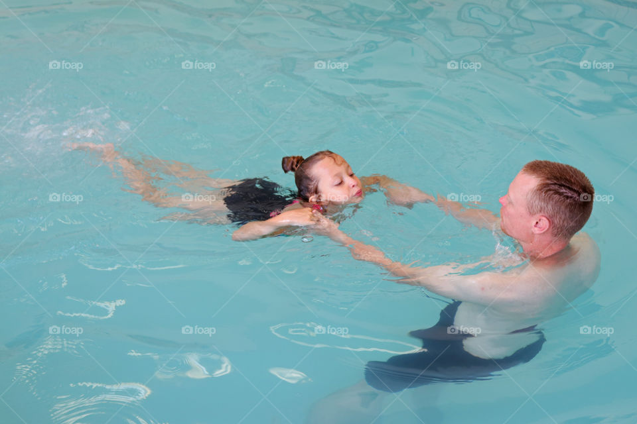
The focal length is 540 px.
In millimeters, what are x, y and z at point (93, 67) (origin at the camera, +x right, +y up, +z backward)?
(-2225, 1429, -5391)

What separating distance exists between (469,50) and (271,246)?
366cm

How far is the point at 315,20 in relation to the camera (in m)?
6.67

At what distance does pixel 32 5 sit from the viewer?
22.3ft

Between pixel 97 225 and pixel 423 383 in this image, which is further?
pixel 97 225

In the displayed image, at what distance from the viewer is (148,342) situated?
10.6 ft

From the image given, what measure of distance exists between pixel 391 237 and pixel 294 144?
140cm

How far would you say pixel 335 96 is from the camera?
5344mm

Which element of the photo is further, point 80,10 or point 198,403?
point 80,10

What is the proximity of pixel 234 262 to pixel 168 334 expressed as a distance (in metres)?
0.68

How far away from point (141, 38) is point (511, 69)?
3988 millimetres

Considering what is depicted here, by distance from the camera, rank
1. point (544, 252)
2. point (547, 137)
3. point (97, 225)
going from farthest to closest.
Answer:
point (547, 137) → point (97, 225) → point (544, 252)

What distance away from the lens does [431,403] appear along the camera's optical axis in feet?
10.0

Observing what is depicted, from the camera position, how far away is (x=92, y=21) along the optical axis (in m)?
6.37

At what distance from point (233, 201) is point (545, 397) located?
2.37 m

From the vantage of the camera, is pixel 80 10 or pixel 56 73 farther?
pixel 80 10

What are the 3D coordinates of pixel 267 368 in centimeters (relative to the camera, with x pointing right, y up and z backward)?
(-30, -91, -317)

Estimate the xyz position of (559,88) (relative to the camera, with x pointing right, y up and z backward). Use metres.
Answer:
(2.43, 1.25, -5.48)

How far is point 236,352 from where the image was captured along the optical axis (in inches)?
127

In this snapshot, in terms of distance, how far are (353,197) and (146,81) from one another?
2.67 meters

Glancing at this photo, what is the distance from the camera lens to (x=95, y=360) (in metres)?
3.10

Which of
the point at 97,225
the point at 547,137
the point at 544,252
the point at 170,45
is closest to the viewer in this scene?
the point at 544,252

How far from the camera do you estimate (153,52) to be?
5.69 meters
